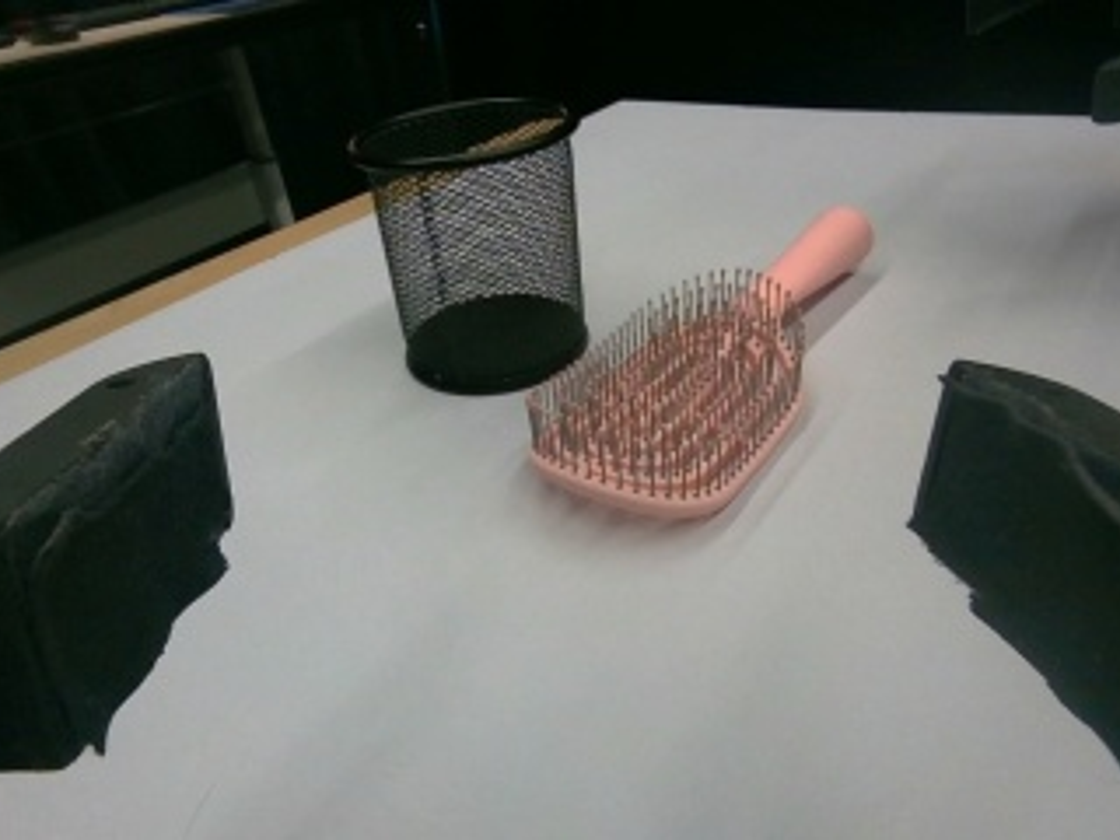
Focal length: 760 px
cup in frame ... 1
